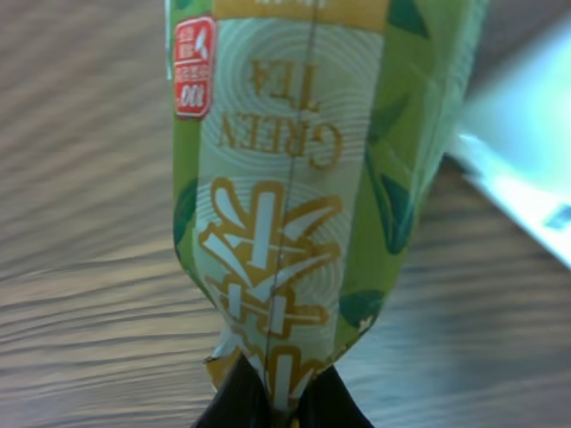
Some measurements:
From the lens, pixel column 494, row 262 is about 126 millimetres away.
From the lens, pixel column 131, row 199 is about 140 millimetres away.
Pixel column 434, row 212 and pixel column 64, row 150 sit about 130 millimetres from each other.
